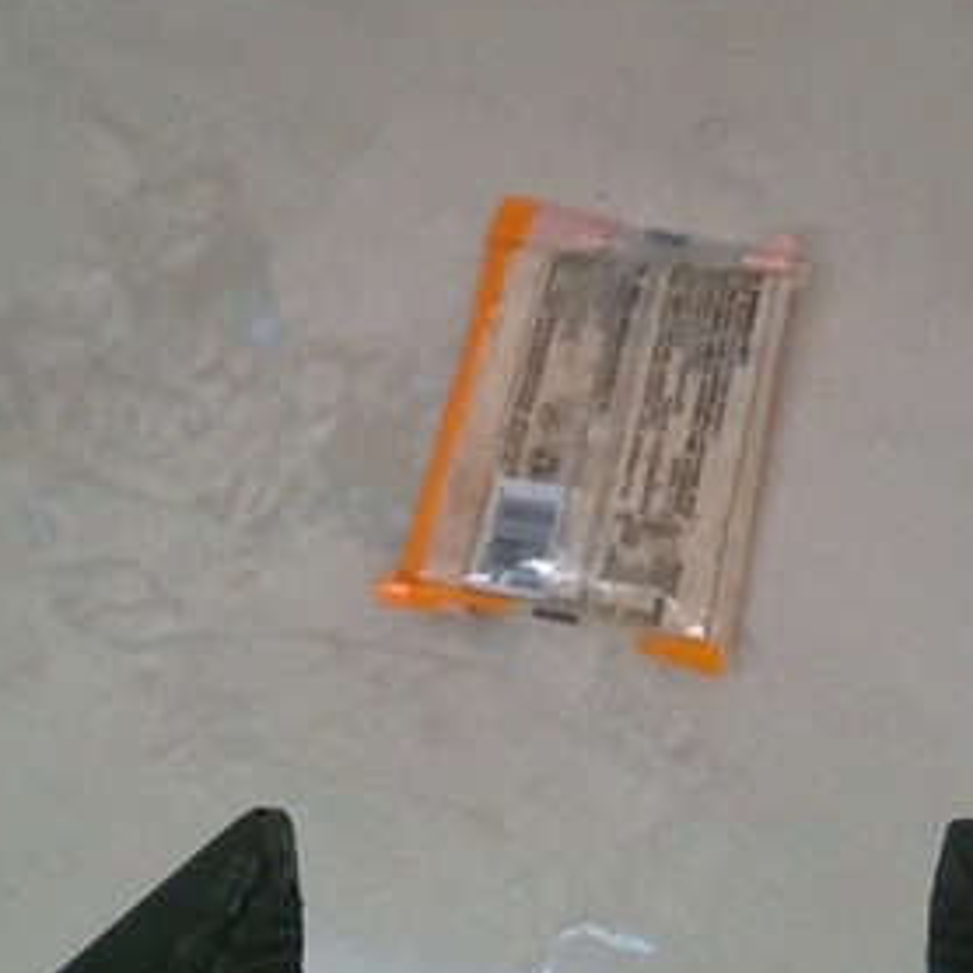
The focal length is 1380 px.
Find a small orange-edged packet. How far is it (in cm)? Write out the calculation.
Pixel: (596, 463)
Edge pixels: (554, 618), (637, 228)
Size in the image = √((637 − 554)² + (618 − 228)²) = 399 px
Real size ≈ 9.2 cm
Depth = focal length × real size ÷ size in the image = 1380 × 9.2 ÷ 399 = 31.8 cm
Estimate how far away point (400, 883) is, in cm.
30.4
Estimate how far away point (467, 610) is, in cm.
30.1
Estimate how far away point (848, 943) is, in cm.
27.5
